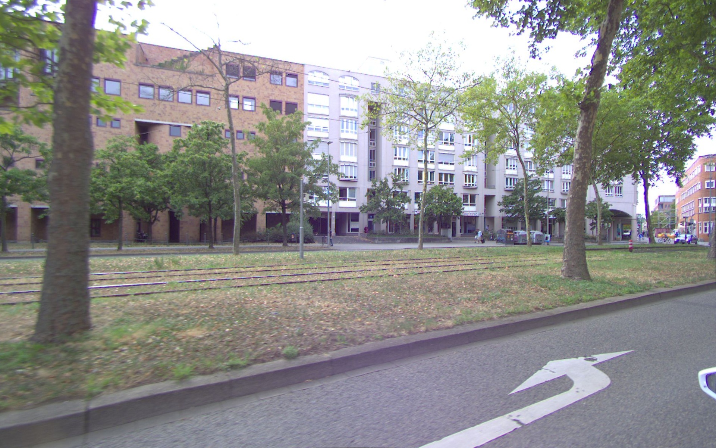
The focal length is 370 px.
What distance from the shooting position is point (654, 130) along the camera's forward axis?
36434 millimetres

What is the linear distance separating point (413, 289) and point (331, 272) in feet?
13.6

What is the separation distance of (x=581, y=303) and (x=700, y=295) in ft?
12.2

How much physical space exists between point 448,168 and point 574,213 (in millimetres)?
42747

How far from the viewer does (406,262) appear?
13666mm

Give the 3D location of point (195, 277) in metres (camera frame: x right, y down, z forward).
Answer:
(-4.16, 1.24, 9.27)

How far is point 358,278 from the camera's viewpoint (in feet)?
31.1

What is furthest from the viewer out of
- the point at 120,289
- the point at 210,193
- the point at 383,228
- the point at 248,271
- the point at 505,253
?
the point at 383,228

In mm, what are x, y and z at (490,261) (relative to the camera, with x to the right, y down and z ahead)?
(5001, 1286, 14105)

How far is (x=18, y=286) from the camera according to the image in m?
8.40

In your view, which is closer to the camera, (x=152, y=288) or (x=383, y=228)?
(x=152, y=288)

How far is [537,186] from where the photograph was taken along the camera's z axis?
47928mm

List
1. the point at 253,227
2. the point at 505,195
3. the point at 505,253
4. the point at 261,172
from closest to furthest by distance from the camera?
the point at 505,253
the point at 261,172
the point at 253,227
the point at 505,195

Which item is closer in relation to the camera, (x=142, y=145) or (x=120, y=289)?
(x=120, y=289)

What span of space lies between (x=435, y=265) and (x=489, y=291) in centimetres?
623

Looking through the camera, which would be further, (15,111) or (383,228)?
(383,228)

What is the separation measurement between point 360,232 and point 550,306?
39134mm

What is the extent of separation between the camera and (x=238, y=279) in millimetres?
9551

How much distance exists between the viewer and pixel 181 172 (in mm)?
27967

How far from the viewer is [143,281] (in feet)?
29.9

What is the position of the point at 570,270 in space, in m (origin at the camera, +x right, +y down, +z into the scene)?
(5.28, 1.05, 9.28)

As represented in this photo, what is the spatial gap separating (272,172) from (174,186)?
22.8 ft

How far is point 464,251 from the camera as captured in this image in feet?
65.9
